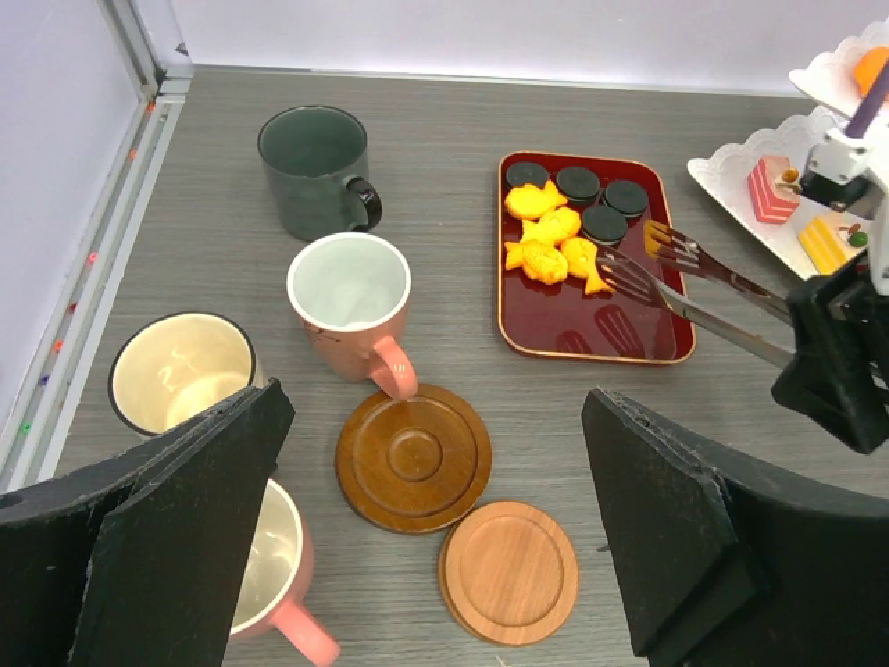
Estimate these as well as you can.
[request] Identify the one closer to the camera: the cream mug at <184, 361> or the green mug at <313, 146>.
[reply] cream mug
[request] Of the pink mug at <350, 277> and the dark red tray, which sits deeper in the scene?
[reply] dark red tray
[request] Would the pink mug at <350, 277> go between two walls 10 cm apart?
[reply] yes
